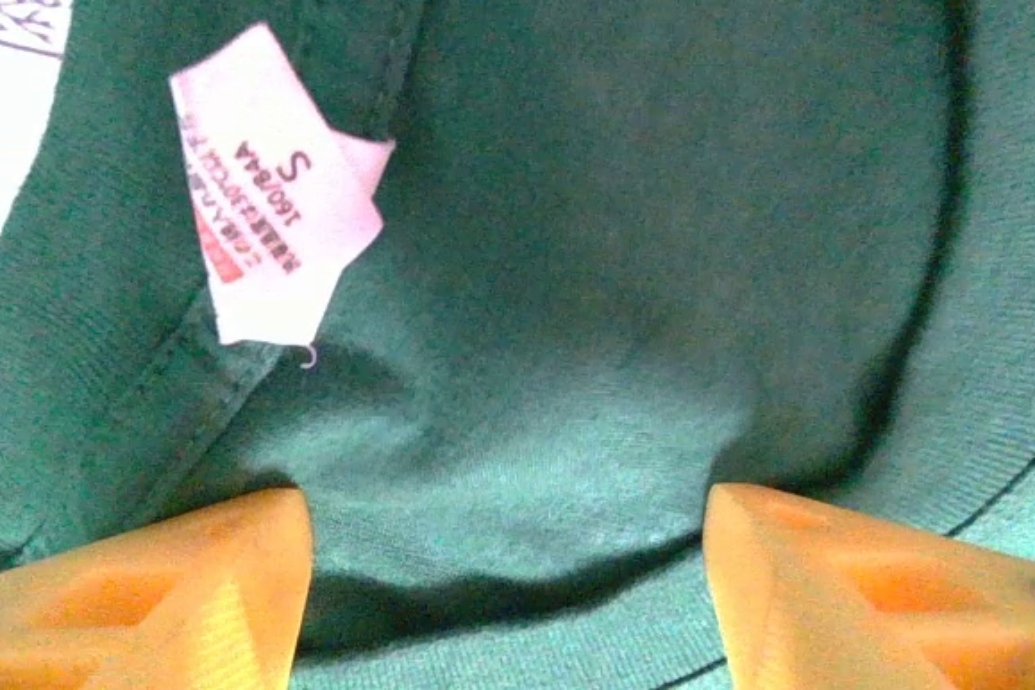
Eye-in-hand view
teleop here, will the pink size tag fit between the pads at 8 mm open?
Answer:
no
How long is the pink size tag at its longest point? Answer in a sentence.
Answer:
In the real world, the longest dimension of the pink size tag is about 30 mm.
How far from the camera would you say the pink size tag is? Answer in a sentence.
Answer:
From where the picture was taken, the pink size tag is about 68 mm away.
